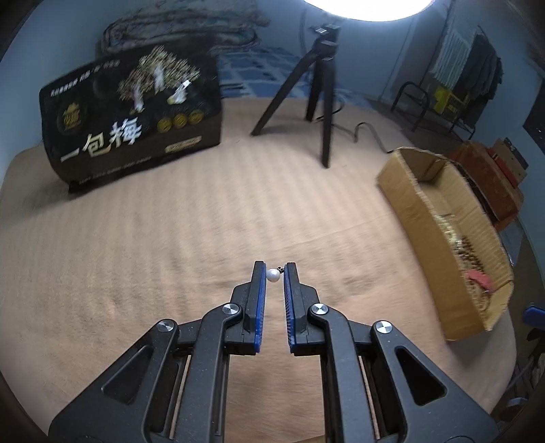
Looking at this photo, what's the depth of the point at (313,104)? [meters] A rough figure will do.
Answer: 0.33
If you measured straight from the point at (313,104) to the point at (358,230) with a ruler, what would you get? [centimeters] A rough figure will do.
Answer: 24
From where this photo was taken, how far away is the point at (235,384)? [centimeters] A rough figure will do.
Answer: 12
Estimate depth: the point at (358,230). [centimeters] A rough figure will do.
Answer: 23
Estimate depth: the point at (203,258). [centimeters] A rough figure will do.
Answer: 18
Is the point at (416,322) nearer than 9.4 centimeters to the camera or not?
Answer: nope
